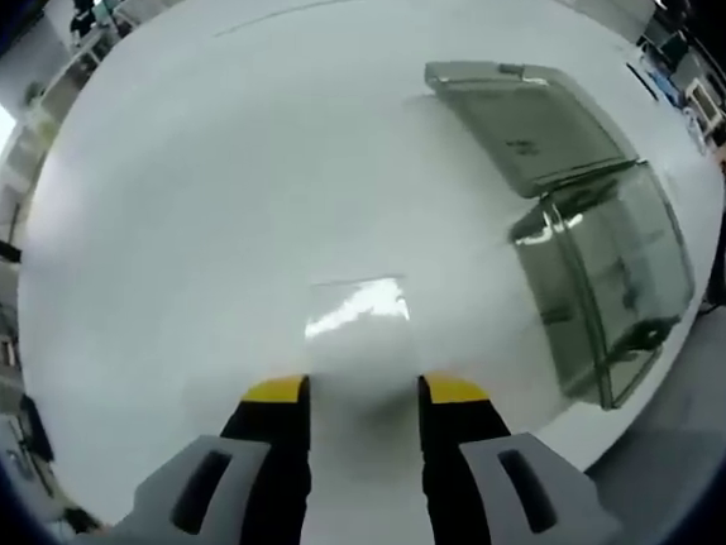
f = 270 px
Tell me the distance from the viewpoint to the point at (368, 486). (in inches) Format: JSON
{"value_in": 4.4}
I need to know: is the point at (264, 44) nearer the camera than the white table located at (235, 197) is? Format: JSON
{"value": false}
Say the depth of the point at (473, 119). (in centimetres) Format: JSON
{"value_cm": 13.1}
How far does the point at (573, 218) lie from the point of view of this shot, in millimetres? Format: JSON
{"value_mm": 144}
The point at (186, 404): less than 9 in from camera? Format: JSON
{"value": true}
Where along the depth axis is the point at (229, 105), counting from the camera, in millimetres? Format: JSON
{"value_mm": 173}
